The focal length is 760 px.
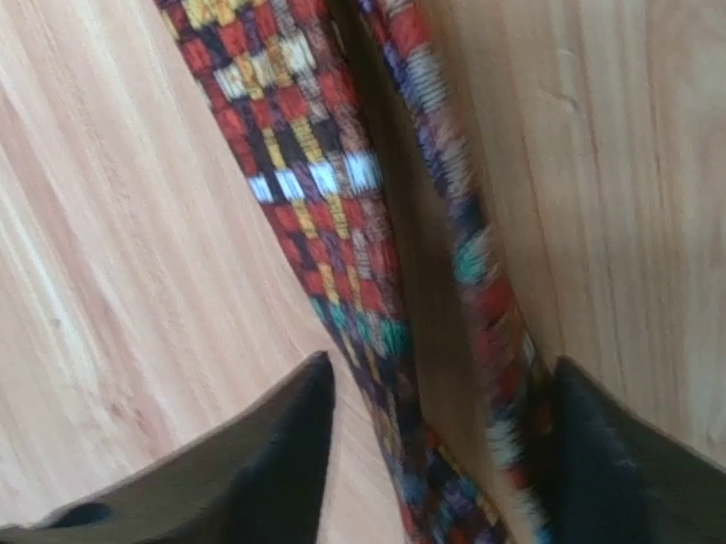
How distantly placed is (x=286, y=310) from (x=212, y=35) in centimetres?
7.1

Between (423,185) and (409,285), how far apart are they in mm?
25

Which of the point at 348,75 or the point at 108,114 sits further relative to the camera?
the point at 108,114

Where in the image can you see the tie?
(285, 114)

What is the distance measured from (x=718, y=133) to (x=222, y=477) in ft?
0.30

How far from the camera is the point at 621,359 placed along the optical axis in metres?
0.15

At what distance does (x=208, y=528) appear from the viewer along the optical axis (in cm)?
7.3

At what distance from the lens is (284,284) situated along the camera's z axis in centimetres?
18.8

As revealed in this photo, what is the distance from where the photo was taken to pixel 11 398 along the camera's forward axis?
298 mm

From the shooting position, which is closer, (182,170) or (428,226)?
(428,226)

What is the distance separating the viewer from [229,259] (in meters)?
0.19

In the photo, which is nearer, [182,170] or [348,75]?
[348,75]

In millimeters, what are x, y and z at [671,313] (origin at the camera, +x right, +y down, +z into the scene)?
(57, 8, 135)

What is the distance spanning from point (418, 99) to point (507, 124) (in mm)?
18

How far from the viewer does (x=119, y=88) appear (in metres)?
0.19

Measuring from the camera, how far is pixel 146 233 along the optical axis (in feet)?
0.68

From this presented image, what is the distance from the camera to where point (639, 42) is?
0.383ft

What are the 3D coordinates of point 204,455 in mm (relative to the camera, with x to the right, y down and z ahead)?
(-19, 23, 97)
